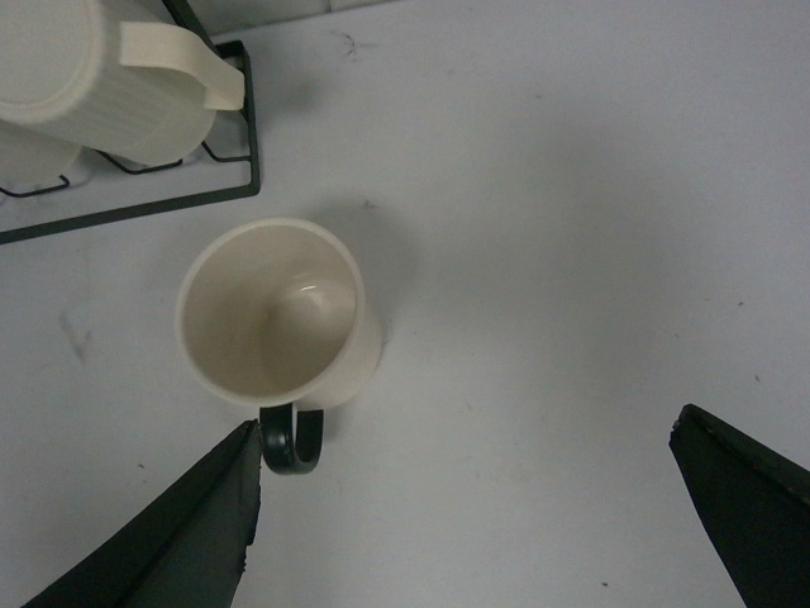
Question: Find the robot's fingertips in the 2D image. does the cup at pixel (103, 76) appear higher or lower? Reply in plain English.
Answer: The cup at pixel (103, 76) is higher in the 2D image.

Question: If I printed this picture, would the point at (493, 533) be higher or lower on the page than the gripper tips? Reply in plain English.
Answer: The point at (493, 533) is lower in the picture.

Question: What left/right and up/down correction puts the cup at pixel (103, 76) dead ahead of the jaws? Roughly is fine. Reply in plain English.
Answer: Pointing the fingers straight at the cup at pixel (103, 76) calls for a shift of 5 in to the left and 2 in up.

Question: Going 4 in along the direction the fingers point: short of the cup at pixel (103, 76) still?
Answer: yes

